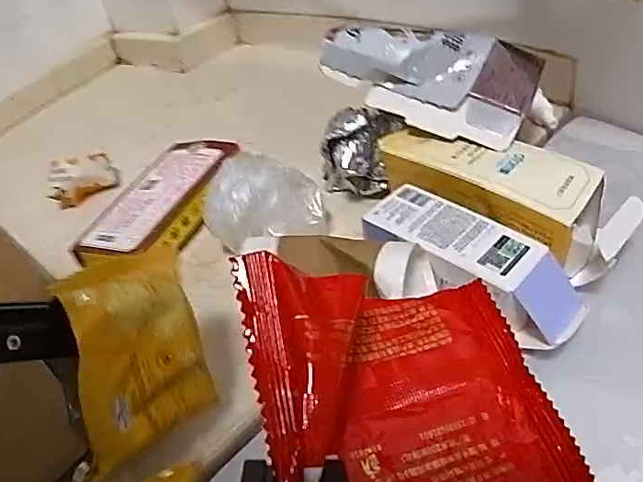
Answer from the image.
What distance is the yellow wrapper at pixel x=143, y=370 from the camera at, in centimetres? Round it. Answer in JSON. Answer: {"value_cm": 20}
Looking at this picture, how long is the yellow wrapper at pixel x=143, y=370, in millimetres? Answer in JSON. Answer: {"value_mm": 71}
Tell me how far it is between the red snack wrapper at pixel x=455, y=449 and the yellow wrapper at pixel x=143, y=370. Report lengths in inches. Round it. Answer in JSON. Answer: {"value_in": 5}
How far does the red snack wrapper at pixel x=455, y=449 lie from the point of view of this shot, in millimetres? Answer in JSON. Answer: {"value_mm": 134}
